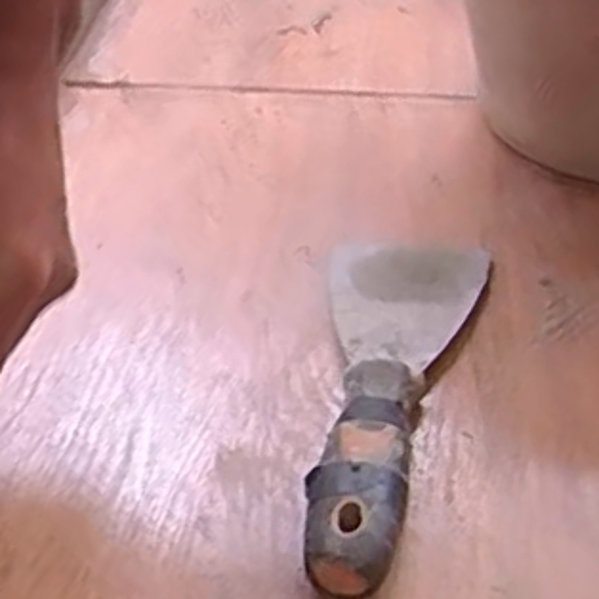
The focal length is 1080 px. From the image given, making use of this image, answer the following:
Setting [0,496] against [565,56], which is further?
[565,56]

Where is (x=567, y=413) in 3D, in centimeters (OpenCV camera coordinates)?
(10.7, 4.5, 42.9)

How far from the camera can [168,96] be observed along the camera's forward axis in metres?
0.626

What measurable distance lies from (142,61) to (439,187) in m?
0.221

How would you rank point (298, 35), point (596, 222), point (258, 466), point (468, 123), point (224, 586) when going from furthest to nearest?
point (298, 35) > point (468, 123) > point (596, 222) > point (258, 466) > point (224, 586)

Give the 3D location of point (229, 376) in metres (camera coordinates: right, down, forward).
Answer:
(-0.028, 0.031, 0.449)

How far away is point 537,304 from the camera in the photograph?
479 mm

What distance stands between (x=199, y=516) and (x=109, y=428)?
5.6 cm

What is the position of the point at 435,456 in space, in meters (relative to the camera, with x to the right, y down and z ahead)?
(0.052, 0.059, 0.410)

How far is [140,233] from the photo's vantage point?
52.2 cm

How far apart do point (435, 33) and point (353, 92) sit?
0.096 meters

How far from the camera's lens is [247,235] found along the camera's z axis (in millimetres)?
524

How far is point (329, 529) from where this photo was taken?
35.4cm

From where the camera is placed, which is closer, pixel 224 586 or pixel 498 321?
pixel 224 586

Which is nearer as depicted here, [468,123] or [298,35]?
[468,123]

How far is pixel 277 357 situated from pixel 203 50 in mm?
287

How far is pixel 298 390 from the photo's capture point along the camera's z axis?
0.439 m

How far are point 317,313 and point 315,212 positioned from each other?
0.091m

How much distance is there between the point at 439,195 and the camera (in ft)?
1.821

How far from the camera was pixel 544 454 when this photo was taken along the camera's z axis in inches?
16.25

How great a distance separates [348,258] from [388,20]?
0.268 metres

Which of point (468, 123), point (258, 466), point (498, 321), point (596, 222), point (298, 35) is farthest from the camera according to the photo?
point (298, 35)

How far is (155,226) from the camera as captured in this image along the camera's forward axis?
0.527 m
